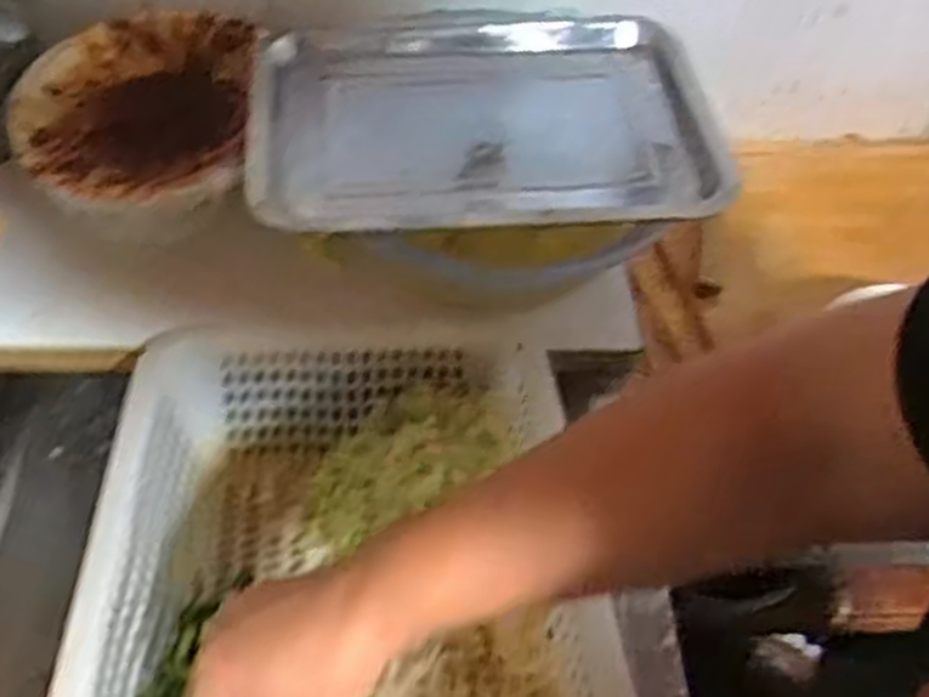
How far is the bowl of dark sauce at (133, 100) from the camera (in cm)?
70.9
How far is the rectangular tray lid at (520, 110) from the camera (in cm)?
65.3
